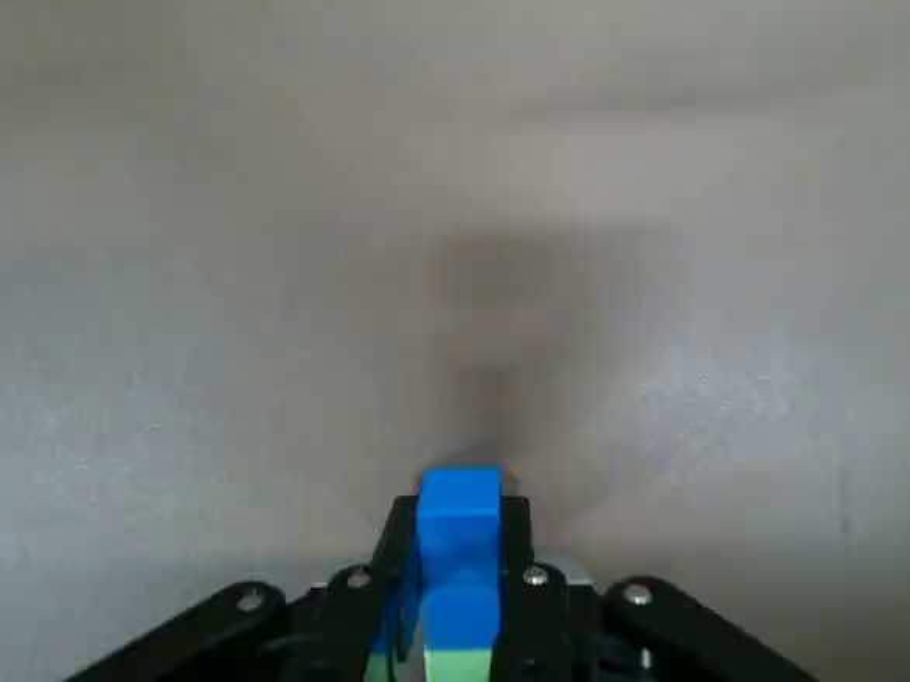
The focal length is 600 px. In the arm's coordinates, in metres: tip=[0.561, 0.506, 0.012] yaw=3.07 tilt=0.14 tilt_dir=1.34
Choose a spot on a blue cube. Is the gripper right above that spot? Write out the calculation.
Blue cube: pixel (460, 501)
Going straight down, the gripper lands at: (466, 522)
Error right in the picture ≈ 0.000 m
Error up in the picture ≈ 0.015 m
Picture right, in the arm's axes = (cos(yaw), sin(yaw)) = (cos(3.07), sin(3.07)) = (-0.997, 0.072)
Picture up, in the arm's axes = (-sin(yaw), cos(yaw)) = (-0.072, -0.997)
Move = error right × picture right + error up × picture up = 0.000 × (-0.997, 0.072) + 0.015 × (-0.072, -0.997) = (-0.001, -0.015) m
New position = tip + move = (0.561, 0.506) + (-0.001, -0.015) = (0.560, 0.491) m
Distance to move = √((-0.001)² + (-0.015)²) = 0.015 m
Lined up (within 0.02 m)? 0.015 < 0.02, so yes
